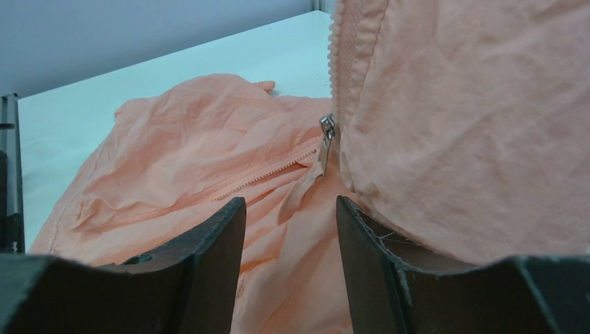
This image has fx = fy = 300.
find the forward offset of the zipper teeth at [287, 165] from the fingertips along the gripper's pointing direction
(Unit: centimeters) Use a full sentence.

The forward offset of the zipper teeth at [287, 165] from the gripper's fingertips along the gripper's pointing direction is 12.5 centimeters.

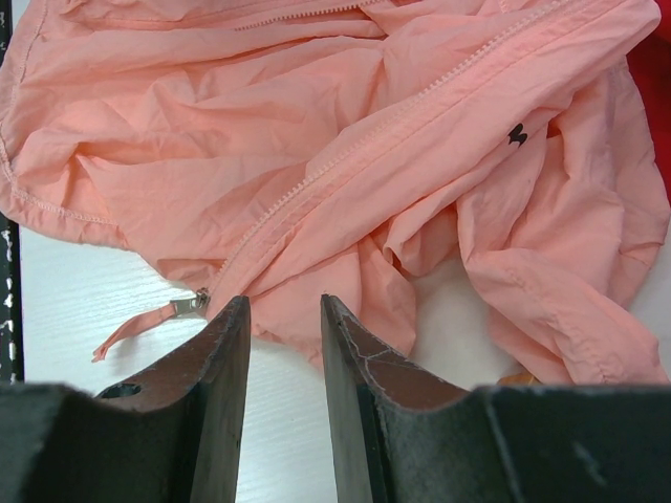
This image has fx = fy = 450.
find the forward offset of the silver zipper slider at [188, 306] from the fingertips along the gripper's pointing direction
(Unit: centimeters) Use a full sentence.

The forward offset of the silver zipper slider at [188, 306] from the gripper's fingertips along the gripper's pointing direction is 7.3 centimeters.

